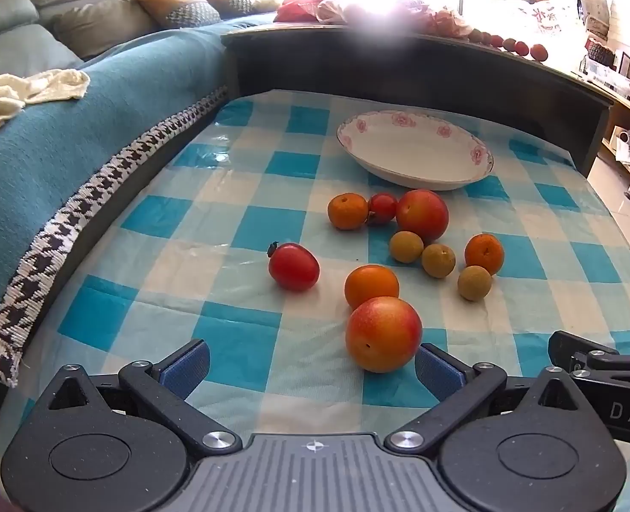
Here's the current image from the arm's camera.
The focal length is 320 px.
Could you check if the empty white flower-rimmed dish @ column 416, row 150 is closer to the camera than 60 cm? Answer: yep
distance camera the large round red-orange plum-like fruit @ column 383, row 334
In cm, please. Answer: 16 cm
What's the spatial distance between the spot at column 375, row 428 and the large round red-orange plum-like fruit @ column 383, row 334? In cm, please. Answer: 6 cm
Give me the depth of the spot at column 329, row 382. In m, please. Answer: 0.18 m
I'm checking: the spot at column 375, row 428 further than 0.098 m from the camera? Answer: yep
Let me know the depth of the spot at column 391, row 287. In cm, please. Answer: 20 cm
